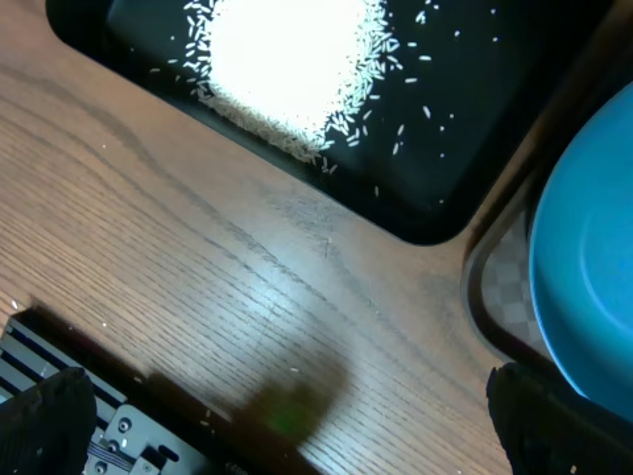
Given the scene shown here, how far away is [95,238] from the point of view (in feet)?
0.964

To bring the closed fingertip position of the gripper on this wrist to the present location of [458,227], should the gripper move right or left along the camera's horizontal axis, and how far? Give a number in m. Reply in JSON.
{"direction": "right", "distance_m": 0.079}

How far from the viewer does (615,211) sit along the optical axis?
247mm

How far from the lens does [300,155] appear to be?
265 millimetres

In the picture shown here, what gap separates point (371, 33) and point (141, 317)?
23.9cm

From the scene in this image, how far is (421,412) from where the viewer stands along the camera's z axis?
278 millimetres

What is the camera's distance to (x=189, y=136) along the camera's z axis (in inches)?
10.88

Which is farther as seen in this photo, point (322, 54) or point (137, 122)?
point (137, 122)

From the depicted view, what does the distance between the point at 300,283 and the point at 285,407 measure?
0.286ft

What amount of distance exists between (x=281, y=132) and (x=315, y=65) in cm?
4.4

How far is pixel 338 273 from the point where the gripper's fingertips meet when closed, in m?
0.181

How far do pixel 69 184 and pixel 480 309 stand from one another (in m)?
0.287

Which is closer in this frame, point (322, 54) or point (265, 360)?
point (322, 54)

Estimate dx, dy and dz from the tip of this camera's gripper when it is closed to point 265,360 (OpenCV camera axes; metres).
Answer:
(-0.027, 0.050, 0.193)

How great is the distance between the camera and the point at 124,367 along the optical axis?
0.303 meters

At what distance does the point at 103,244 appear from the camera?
0.294m

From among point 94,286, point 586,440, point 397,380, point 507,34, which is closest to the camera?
point 586,440

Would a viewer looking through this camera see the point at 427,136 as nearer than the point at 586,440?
No

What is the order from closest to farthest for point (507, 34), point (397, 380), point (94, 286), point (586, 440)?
point (586, 440), point (507, 34), point (397, 380), point (94, 286)

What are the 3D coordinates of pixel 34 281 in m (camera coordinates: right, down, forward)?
(-0.210, 0.033, 0.304)

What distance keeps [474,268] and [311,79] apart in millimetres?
148

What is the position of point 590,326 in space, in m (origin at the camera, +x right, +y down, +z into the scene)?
(0.156, 0.051, 0.254)

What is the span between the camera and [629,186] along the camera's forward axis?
0.244 meters

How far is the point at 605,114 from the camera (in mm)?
200

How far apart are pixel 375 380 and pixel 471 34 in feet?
0.705

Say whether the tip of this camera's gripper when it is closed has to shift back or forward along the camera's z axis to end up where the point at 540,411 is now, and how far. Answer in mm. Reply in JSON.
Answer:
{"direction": "back", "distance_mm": 20}

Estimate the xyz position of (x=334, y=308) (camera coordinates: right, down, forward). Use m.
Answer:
(0.011, 0.045, 0.278)
